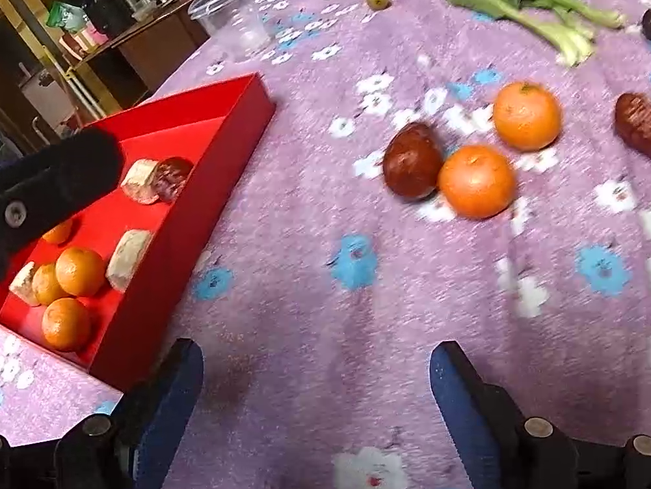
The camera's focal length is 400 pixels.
the date - width: 2.8 cm
the date depth from viewpoint: 17.2 cm
viewer distance to the red tray: 24.3 cm
